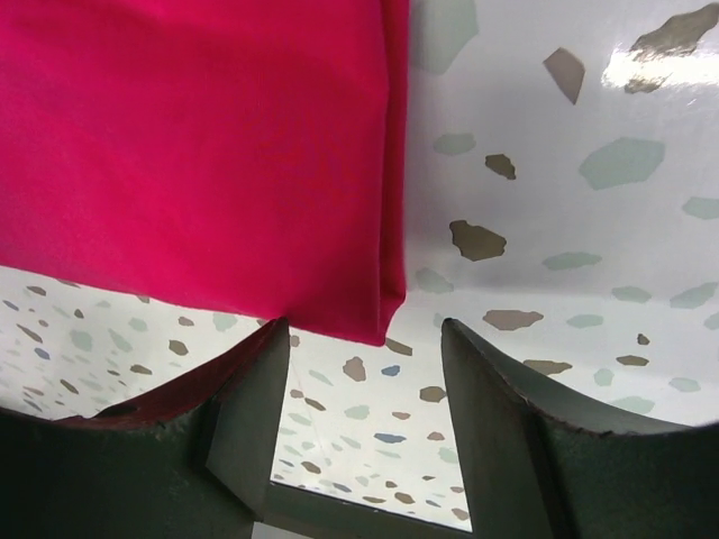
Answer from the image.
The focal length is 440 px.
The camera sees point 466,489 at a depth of 114 mm.
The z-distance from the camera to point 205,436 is 74 mm.
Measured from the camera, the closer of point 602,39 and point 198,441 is point 198,441.
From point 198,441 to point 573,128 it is 111 mm.
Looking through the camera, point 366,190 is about 125 mm away.
